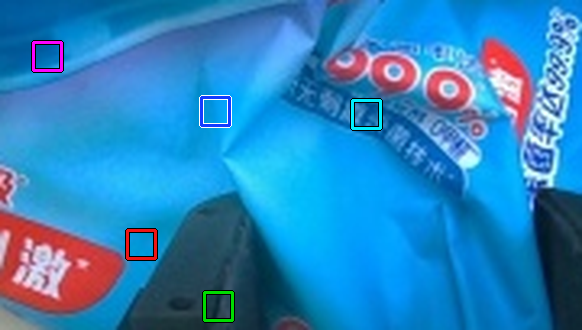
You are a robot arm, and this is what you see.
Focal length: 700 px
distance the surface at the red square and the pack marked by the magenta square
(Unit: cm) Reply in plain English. From the surface at the red square to the pack marked by the magenta square it is 2.8 centimetres.
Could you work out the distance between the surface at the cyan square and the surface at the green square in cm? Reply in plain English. distance from the surface at the cyan square to the surface at the green square is roughly 3.4 centimetres
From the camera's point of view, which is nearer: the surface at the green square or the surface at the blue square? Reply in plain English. From the camera's viewpoint, the closer of the surface at the green square and the surface at the blue square is the surface at the green square.
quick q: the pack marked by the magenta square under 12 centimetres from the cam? Yes
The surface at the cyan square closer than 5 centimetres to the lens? No
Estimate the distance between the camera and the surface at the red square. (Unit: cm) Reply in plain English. The camera depth at the surface at the red square is 9.6 centimetres.
